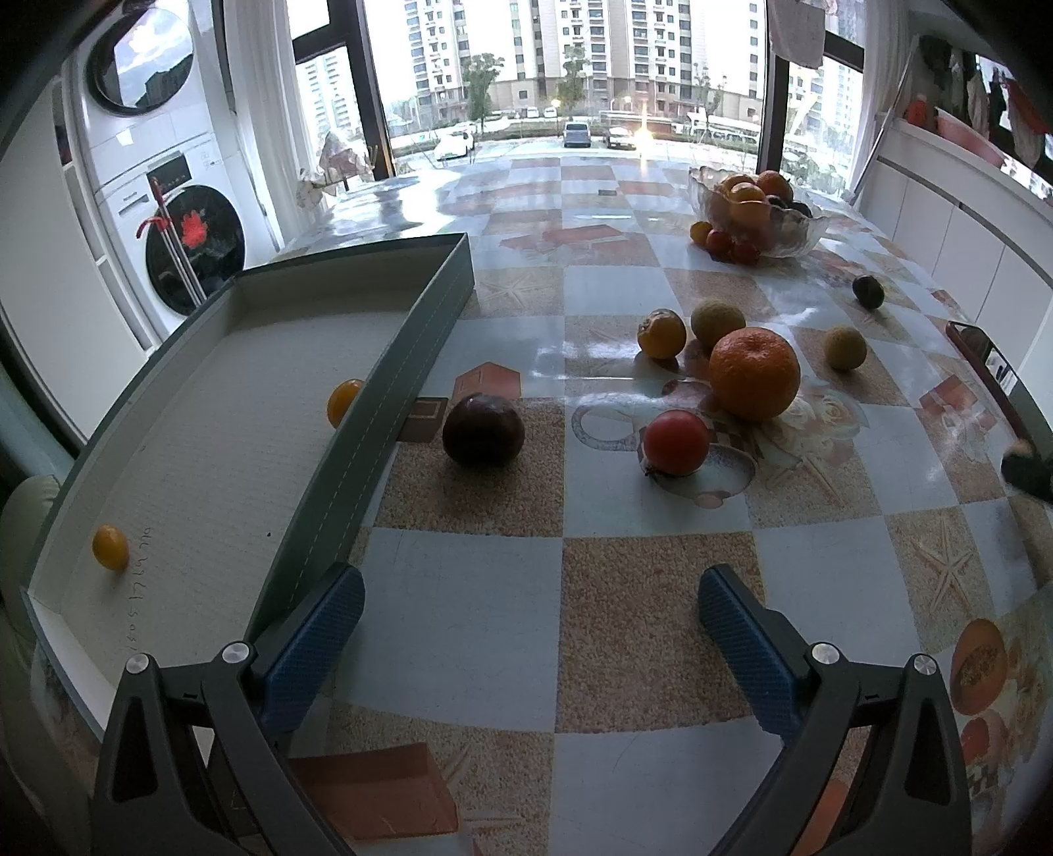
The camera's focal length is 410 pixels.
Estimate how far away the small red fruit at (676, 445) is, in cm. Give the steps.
Physical span ≈ 2.2 cm
Endpoints: (676, 409), (676, 475)
Span in the image = 475 − 409 = 66 px
Depth = focal length × physical span ÷ span in the image = 410 × 2.2 ÷ 66 = 13.7 cm
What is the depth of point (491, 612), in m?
0.115
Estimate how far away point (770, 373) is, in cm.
13.2
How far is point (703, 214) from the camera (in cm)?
26.7
